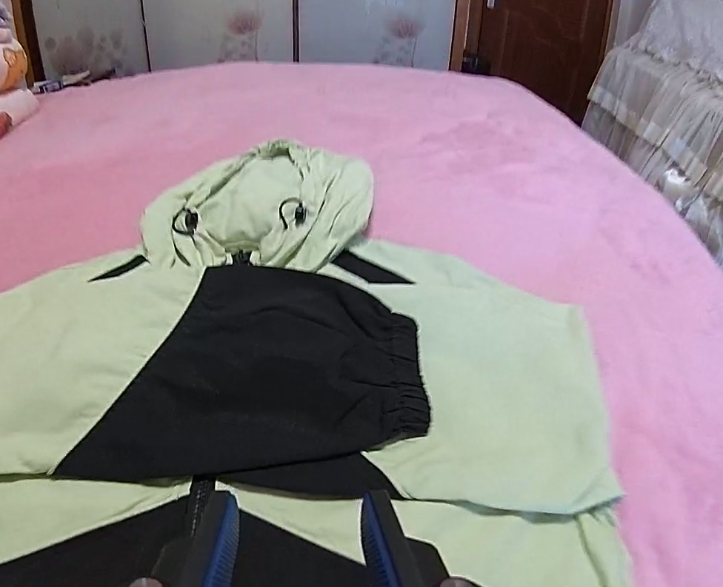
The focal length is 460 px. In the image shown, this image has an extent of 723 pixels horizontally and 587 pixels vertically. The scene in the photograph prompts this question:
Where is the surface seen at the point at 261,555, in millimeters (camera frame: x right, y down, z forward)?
(-53, 143, 214)

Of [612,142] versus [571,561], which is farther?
[612,142]

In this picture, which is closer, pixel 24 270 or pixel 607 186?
pixel 24 270

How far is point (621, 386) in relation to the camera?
34.5 centimetres

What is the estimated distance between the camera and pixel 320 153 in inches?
24.41

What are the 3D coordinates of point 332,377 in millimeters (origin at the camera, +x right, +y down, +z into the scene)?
(-20, 58, 310)

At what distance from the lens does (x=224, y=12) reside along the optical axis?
1.742m

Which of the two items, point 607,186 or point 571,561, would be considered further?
point 607,186

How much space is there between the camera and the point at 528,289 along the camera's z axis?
17.32 inches

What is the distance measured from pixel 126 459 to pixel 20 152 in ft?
3.015

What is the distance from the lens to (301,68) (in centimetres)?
125.7

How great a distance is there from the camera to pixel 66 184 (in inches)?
23.94

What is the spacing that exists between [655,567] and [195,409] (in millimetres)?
343

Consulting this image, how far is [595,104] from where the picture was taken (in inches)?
64.99

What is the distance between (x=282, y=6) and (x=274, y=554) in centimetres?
213.9

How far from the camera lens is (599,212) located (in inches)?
24.06

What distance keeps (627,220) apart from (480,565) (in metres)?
0.579

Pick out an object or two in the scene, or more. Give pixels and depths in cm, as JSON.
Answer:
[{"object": "pink bed", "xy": [668, 320], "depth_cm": 42.8}]
